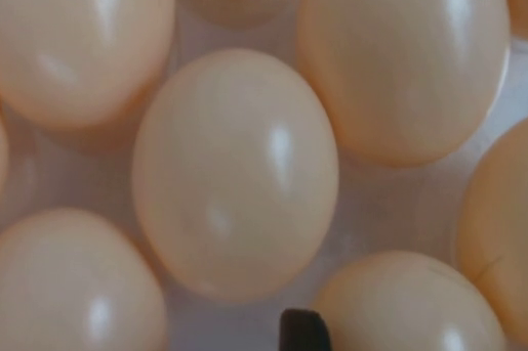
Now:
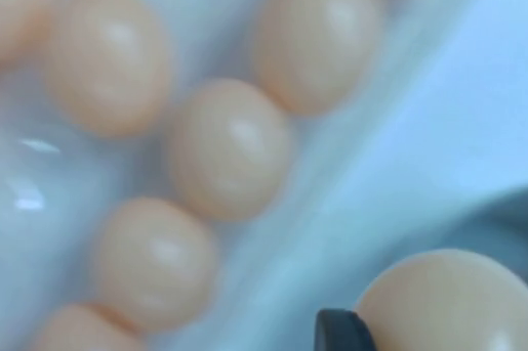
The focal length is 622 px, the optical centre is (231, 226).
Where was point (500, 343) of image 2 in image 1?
moved
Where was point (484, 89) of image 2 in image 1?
out of view
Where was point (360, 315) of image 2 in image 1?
on the gripper
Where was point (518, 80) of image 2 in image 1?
out of view
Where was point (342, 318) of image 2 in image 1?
on the gripper
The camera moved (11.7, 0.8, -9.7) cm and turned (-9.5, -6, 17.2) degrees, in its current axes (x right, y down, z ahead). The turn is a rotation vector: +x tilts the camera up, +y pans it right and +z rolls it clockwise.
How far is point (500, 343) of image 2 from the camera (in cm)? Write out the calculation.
Same point in image 1: it moved, so can't triangulate
Depth by eye ≈ 10.8 cm
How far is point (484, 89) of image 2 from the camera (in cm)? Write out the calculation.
Same point in image 1: out of view, so can't triangulate
Depth by eye ≈ 24.5 cm
